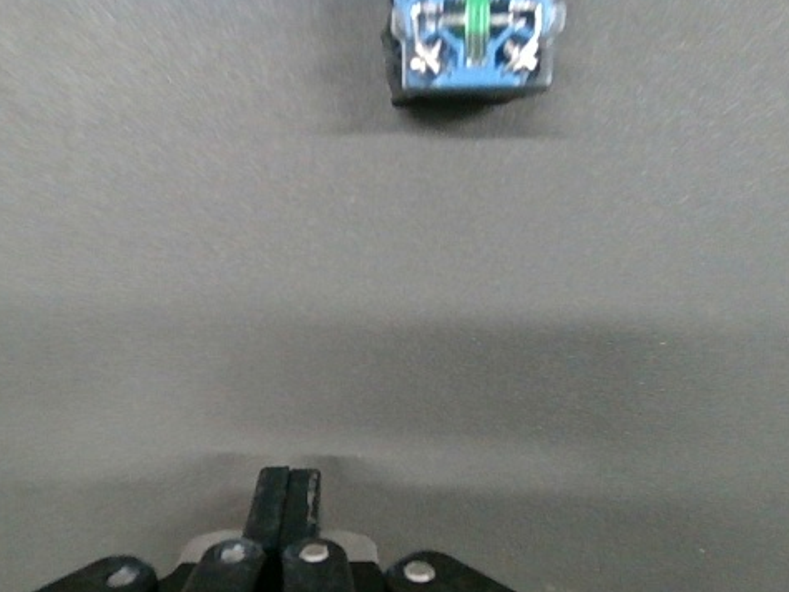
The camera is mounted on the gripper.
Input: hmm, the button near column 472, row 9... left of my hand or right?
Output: right
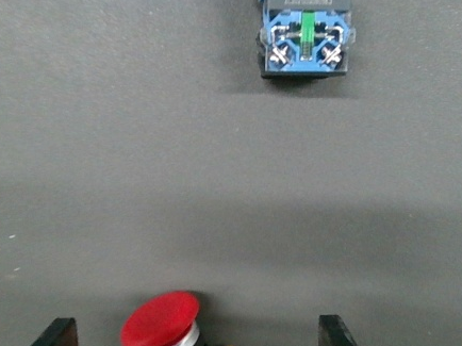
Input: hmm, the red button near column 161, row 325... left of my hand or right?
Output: left
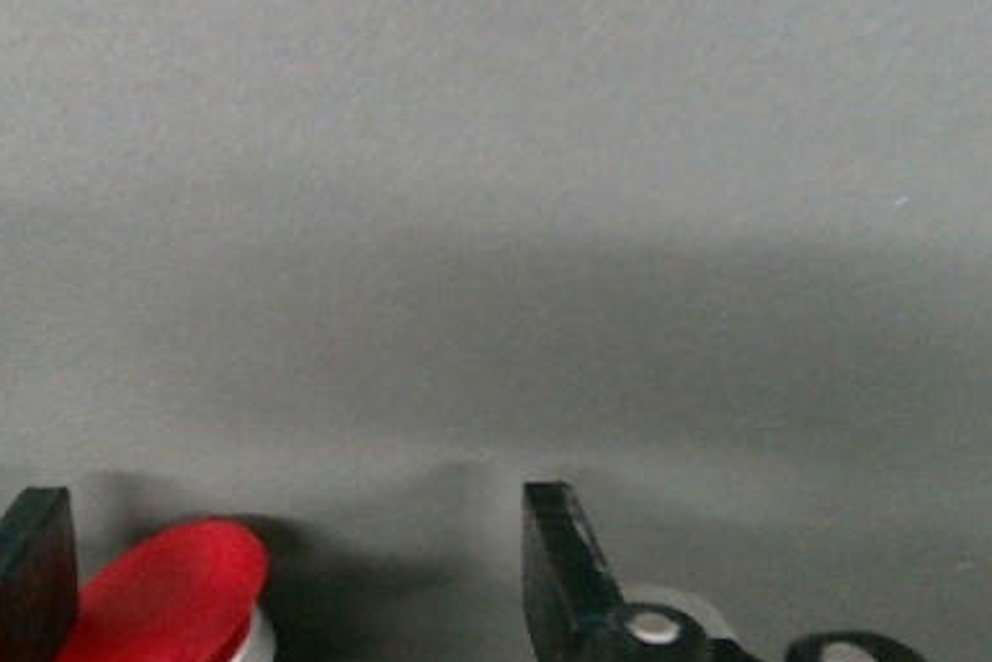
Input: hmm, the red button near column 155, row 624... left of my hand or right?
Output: left
